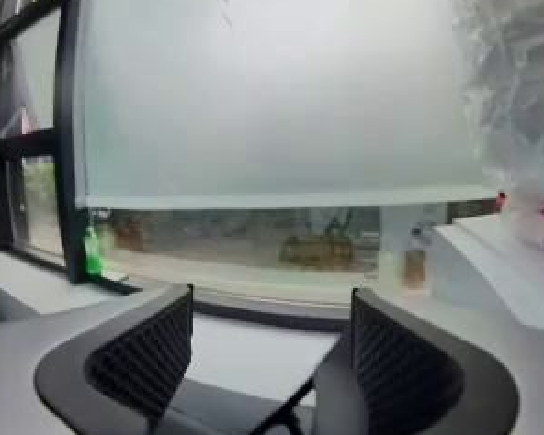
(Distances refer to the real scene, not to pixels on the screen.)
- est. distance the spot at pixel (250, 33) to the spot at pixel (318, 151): 44 cm.
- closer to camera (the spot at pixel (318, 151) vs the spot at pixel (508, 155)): The spot at pixel (508, 155).
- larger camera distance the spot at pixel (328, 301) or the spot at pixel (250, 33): The spot at pixel (328, 301).
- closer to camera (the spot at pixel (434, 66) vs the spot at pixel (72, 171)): The spot at pixel (434, 66).
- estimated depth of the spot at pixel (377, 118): 70 cm.
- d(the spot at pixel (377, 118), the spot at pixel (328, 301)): 60 cm.
